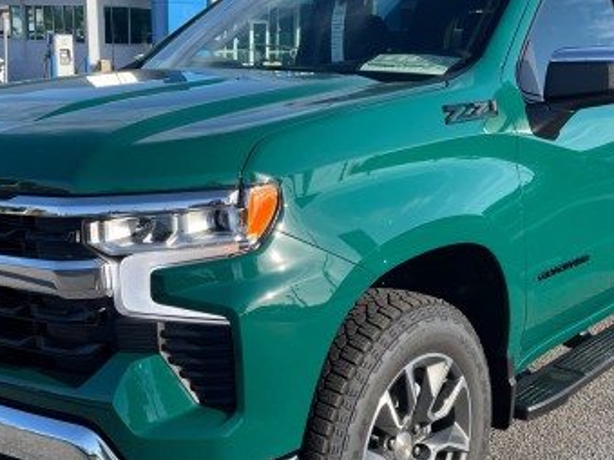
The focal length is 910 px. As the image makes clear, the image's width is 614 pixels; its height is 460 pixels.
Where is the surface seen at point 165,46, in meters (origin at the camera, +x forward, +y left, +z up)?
(4.27, 0.65, 0.85)

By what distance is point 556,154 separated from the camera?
124 inches

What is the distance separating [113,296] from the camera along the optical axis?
2.15 metres

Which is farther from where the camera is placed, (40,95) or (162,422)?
(40,95)

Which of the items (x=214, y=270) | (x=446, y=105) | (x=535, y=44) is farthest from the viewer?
(x=535, y=44)

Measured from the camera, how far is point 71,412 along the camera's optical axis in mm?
2202

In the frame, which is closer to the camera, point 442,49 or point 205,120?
point 205,120

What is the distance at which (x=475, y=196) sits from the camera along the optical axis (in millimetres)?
2764

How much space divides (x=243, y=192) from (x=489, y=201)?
0.97 m

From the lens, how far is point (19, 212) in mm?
2220

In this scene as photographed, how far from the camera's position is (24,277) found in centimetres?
222

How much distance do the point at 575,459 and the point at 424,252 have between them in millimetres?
1565

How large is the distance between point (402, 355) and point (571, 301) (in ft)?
3.73

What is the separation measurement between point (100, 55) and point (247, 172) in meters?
34.3

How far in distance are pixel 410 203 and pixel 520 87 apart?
2.72 ft

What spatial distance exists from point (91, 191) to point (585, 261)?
2.00 m

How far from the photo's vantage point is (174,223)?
7.09 feet

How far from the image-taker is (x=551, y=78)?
3057 millimetres

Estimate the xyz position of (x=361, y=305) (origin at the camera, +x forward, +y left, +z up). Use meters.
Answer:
(2.54, -0.15, -0.21)

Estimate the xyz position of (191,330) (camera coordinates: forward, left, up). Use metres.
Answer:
(2.17, 0.28, -0.24)

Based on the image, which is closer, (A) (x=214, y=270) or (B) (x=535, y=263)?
(A) (x=214, y=270)

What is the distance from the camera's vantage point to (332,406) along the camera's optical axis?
2369 millimetres

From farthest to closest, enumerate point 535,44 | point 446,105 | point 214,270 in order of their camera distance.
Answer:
point 535,44 → point 446,105 → point 214,270
